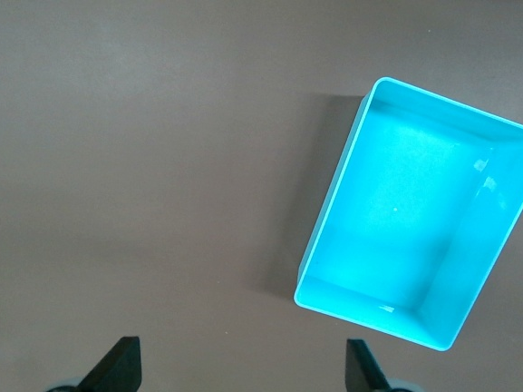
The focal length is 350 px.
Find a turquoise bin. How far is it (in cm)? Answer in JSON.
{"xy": [437, 174], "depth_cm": 54.8}
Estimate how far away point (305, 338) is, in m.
0.62
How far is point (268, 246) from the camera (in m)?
0.59
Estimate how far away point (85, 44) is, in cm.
52.3
